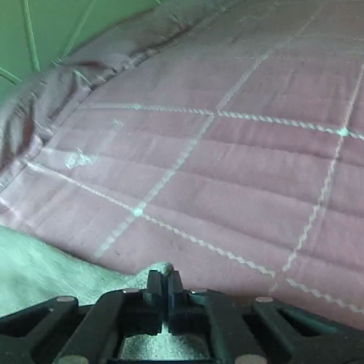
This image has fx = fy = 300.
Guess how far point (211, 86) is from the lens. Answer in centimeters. approximately 40.7 centimeters
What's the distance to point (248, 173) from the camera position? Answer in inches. approximately 10.6 inches
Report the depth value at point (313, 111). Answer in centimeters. approximately 28.9 centimeters
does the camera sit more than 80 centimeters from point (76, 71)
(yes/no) no
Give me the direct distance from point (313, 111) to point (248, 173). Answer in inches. approximately 4.1 inches
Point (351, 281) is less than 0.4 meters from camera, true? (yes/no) yes
